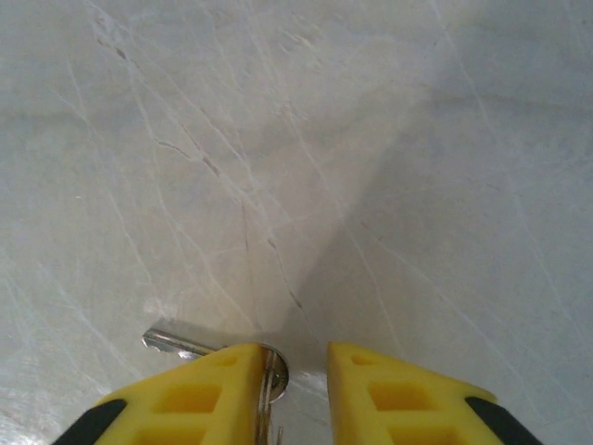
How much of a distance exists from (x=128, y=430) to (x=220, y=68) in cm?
7.2

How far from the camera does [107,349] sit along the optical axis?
0.10 m

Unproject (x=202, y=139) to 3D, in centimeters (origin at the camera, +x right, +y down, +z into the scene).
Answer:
(-2.1, -2.0, 8.5)

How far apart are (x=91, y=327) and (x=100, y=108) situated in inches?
2.23

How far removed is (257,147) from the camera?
8.4 cm

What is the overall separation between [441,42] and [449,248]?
4.6 cm

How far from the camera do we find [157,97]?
84 millimetres

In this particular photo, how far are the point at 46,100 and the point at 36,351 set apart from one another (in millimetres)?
67

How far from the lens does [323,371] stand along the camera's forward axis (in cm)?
9.4

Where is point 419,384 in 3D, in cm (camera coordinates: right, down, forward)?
(2.3, 2.9, 6.5)

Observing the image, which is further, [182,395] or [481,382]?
[481,382]

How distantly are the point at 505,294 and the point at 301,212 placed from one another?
0.05 metres

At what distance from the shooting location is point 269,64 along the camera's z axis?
8.1 centimetres

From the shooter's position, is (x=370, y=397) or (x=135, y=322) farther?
(x=135, y=322)

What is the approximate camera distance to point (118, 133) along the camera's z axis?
8.6 centimetres

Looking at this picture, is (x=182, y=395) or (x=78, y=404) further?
(x=78, y=404)

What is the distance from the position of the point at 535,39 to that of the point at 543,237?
4.4cm

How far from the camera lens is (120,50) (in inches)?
3.23

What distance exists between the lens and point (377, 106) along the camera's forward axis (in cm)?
8.1

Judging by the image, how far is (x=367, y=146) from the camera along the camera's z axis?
0.272 feet

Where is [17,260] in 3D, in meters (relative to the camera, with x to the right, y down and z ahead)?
(-0.071, 0.009, 0.094)
